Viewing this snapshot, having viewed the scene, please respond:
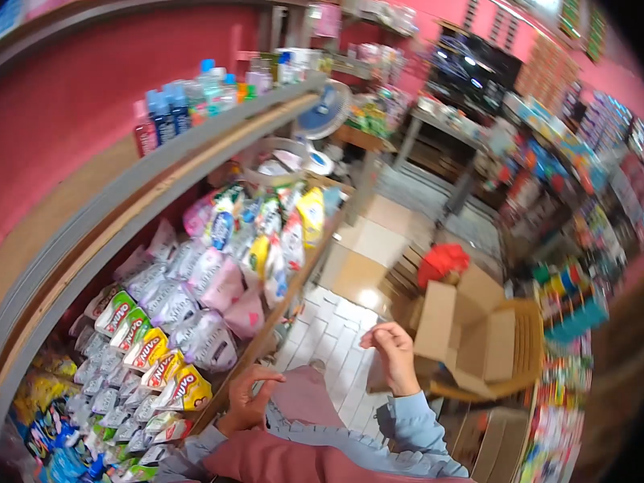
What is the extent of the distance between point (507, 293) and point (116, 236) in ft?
5.447

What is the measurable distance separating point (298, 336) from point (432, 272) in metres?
0.893

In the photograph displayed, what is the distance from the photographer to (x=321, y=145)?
5.836 ft

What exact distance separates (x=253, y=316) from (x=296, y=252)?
24.2 centimetres

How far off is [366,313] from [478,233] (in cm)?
143.5

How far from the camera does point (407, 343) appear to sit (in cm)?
37.4

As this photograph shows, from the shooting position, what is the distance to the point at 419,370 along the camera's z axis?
87.4cm

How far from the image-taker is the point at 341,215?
1.021m

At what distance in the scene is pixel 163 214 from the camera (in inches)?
23.10

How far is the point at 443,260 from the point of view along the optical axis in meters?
1.397

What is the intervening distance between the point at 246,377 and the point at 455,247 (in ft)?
5.027

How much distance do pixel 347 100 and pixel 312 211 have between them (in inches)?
31.99

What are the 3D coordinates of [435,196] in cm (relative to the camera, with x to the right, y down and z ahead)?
(118.4, -45.6, 234.3)

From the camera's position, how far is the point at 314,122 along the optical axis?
4.031ft

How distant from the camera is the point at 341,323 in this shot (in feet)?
5.027

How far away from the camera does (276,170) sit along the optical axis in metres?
0.928

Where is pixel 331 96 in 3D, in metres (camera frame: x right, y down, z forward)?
(0.066, -0.738, 1.108)

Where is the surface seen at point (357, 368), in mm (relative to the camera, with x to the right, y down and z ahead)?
(229, 765, 1347)
